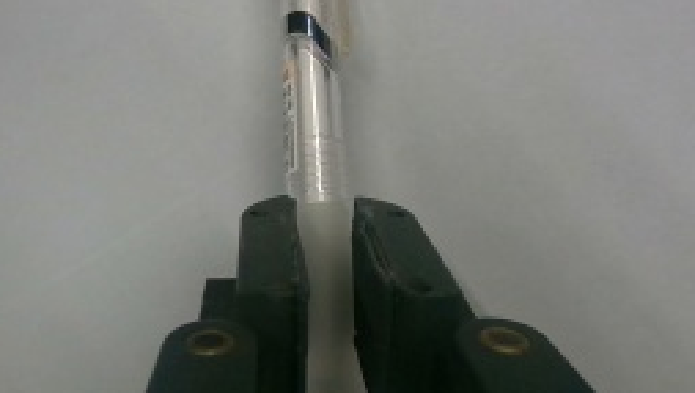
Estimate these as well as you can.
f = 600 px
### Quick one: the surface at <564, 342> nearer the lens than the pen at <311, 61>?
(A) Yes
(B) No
B

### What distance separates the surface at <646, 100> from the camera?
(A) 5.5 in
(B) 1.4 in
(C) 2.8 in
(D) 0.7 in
A

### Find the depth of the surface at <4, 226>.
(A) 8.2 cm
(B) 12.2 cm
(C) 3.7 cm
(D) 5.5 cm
B

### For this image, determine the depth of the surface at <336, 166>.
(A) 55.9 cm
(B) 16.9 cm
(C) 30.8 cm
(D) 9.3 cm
D

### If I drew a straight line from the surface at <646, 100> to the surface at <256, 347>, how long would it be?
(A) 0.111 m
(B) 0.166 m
A

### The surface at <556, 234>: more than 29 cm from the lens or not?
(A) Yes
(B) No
B

